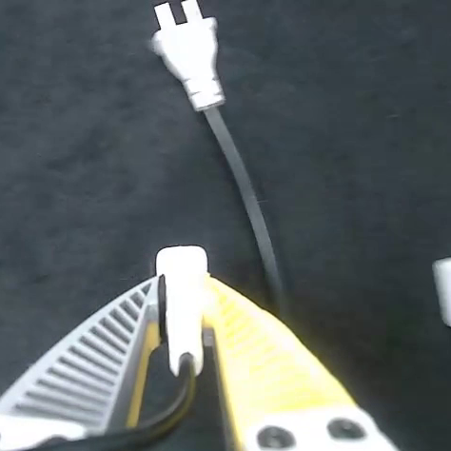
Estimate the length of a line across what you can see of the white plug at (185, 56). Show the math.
True size ≈ 2.7 cm
Edge pixels: (162, 59), (216, 53)
Apparent size = √((216 − 162)² + (59 − 53)²) = 54 px
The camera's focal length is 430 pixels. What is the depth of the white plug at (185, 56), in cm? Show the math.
Depth = focal length × true size ÷ apparent size = 430 × 2.7 ÷ 54 = 21.5 cm
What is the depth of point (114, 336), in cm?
10.3
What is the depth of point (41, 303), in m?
0.18
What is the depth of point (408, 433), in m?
0.18
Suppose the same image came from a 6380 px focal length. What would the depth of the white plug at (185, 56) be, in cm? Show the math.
Depth = focal length × true size ÷ apparent size = 6380 × 2.7 ÷ 54 = 319.0 cm
